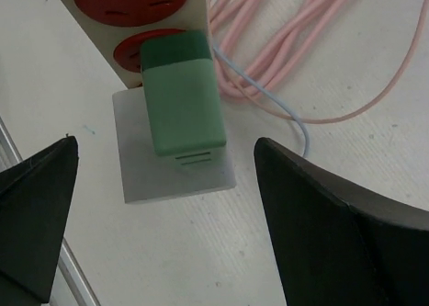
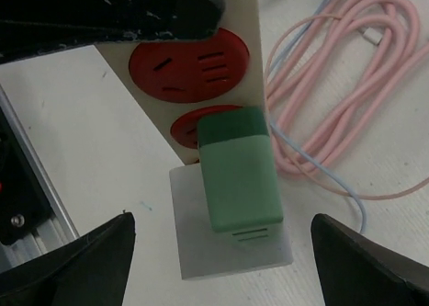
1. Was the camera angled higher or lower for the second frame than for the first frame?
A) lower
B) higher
B)
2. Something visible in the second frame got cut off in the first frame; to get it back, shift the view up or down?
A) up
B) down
A)
